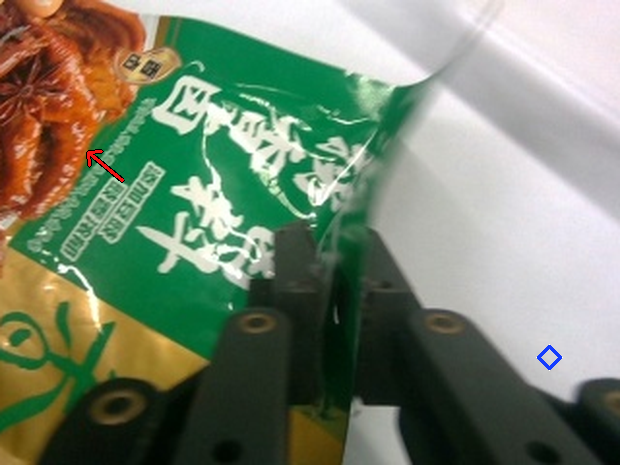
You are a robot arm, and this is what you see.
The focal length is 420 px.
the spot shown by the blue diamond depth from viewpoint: 12.0 cm
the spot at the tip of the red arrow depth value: 13.1 cm
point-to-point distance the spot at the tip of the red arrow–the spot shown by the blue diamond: 15.0 cm
